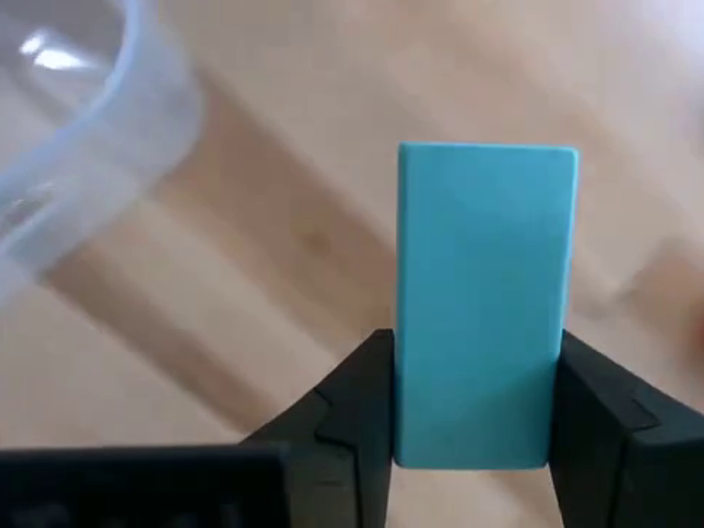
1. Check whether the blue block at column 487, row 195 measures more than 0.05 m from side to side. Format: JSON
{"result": false}
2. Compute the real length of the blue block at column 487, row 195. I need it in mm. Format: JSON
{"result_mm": 58}
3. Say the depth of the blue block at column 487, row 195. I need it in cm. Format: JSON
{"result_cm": 7.9}
